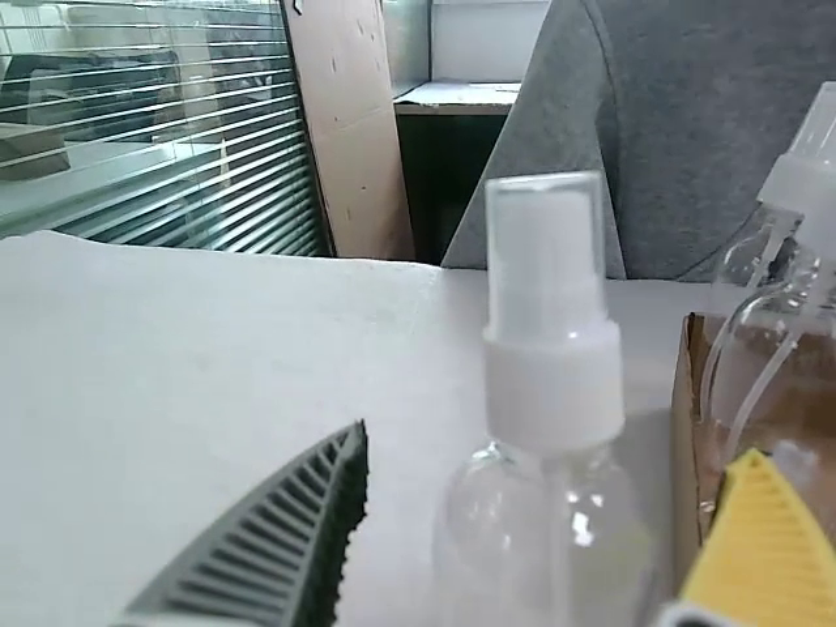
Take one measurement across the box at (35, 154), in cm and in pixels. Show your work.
True size ~ 5.5 cm
Endpoints: (35, 126), (35, 178)
Apparent size = 178 - 126 = 52 px
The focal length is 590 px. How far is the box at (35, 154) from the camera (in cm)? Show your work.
Depth = focal length * true size / apparent size = 590 * 5.5 / 52 = 62.4 cm
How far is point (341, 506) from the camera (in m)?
0.101
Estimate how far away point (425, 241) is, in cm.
168.6
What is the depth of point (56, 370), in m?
0.332
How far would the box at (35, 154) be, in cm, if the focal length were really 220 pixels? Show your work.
Depth = focal length * true size / apparent size = 220 * 5.5 / 52 = 23.3 cm
